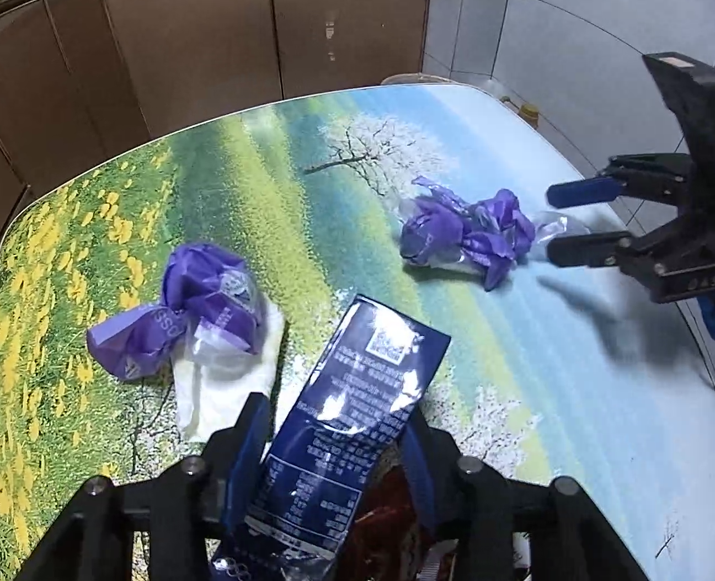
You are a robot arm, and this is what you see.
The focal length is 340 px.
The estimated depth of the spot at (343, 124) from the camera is 277 millimeters.
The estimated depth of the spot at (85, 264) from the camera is 191 millimeters.
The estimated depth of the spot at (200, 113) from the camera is 872 millimeters.
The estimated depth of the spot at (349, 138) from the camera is 265 millimeters.
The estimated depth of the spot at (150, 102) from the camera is 768 millimeters.
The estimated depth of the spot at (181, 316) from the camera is 132 millimeters.
